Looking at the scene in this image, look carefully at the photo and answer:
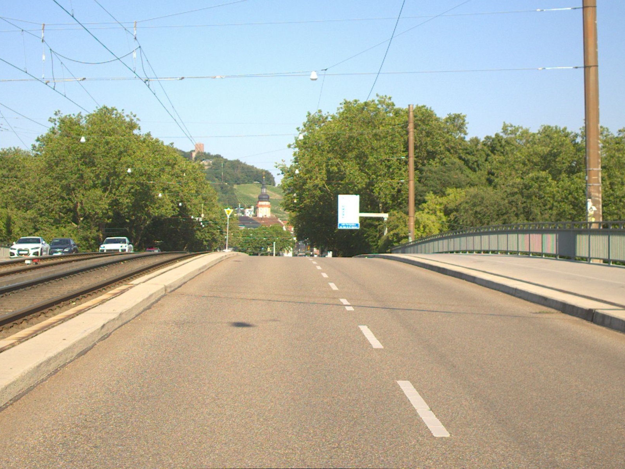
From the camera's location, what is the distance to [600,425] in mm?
9700

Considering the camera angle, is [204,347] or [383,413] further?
[204,347]

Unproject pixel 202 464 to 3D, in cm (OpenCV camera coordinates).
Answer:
(-66, 138, 808)

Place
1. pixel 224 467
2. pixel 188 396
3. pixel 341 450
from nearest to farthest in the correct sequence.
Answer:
pixel 224 467 → pixel 341 450 → pixel 188 396

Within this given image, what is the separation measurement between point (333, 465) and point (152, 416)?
7.62 feet

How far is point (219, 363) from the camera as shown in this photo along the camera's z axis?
13.3 m

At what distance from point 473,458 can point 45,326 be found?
8250 mm

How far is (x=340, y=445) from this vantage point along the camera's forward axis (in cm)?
877

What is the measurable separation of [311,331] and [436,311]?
13.2ft

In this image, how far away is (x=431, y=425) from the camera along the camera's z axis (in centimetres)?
959

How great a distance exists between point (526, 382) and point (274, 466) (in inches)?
183

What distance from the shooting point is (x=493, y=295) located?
82.1 ft

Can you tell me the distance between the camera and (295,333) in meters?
16.6

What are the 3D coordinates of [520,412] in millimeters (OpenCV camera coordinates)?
(1605, 1359, 10353)

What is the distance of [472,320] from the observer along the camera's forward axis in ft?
61.7

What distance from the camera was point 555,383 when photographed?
39.6 feet

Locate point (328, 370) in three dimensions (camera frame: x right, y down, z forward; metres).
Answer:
(0.15, 1.30, 12.87)

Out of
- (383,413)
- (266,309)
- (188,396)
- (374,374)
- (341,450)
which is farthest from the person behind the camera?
(266,309)

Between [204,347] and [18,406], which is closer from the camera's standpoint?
[18,406]

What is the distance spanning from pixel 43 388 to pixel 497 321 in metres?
8.96

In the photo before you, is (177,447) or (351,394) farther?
(351,394)

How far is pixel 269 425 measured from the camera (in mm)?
9564

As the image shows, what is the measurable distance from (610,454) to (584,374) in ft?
14.1
